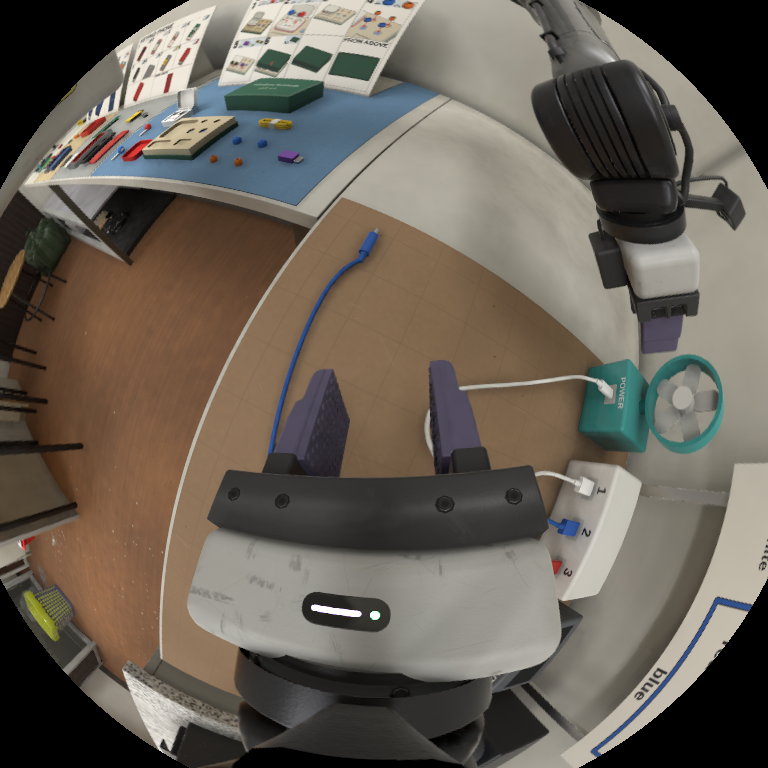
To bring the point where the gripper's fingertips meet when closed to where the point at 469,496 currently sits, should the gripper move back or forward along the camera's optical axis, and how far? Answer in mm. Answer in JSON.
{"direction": "back", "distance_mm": 74}

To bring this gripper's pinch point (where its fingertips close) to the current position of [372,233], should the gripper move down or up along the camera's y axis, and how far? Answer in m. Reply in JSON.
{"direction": "up", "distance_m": 0.148}

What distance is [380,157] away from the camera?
0.826ft

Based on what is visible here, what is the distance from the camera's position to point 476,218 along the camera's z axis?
26.4 centimetres

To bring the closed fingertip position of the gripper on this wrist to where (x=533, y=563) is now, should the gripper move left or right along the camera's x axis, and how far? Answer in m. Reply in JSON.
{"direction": "right", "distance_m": 0.032}

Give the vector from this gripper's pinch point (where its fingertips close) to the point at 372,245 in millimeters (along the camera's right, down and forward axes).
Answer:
(-11, -134, 87)

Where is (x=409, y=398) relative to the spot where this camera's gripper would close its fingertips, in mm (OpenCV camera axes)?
(21, 7, 85)

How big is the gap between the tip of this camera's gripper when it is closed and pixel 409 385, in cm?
8.9

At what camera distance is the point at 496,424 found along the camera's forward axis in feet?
0.755

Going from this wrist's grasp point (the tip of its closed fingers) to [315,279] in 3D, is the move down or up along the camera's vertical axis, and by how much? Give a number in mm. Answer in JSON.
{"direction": "up", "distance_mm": 98}

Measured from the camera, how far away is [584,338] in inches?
10.97

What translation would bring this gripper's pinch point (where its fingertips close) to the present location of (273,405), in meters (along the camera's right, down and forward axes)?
(-0.089, 0.012, 0.062)

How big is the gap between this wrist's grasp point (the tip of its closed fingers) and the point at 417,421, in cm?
9.2

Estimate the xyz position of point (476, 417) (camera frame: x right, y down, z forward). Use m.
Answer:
(0.085, 0.031, 0.226)

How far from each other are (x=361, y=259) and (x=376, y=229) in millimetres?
41

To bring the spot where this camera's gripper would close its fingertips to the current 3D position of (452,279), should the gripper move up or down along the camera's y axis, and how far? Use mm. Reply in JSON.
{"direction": "up", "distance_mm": 110}

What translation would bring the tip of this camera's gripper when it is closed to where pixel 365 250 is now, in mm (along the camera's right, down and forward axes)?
(-18, -127, 83)

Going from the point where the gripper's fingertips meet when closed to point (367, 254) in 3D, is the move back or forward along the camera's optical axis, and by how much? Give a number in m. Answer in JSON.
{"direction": "forward", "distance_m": 0.088}

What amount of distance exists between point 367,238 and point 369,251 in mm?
15
